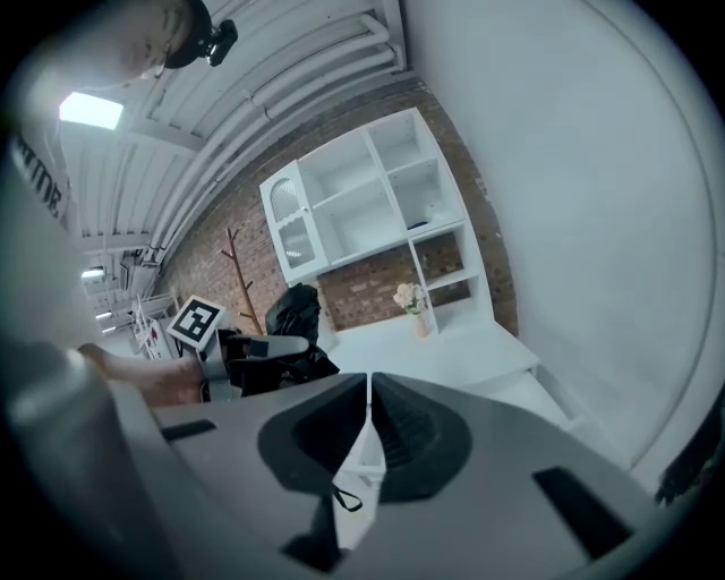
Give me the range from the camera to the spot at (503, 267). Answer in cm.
Its depth is about 95.0 cm.
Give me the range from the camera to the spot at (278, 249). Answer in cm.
Its depth is about 89.8 cm.
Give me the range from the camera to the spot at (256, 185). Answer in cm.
Its depth is about 122.2 cm.
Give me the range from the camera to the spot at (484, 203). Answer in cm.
Its depth is about 90.6 cm.
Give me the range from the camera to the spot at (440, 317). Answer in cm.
Its depth is about 96.7 cm.
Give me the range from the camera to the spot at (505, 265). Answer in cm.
Its depth is about 94.4 cm.
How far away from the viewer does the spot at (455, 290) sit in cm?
The camera is 102.0 cm from the spot at (455, 290).
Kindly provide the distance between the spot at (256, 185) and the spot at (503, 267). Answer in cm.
Straight line: 205.4 cm.
